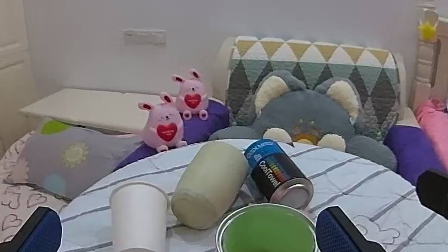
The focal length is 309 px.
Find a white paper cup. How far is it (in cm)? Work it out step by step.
Position in the image: (139, 225)
Edge pixels: (111, 229), (167, 226)
Apparent size = √((167 − 111)² + (229 − 226)²) = 56 px
Real size ≈ 6.0 cm
Depth = focal length × real size / apparent size = 309 × 6.0 / 56 = 33.1 cm
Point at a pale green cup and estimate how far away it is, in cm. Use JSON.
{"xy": [209, 184], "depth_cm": 36.0}
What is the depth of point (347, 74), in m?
0.993
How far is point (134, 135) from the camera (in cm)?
121.2
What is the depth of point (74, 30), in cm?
165.7
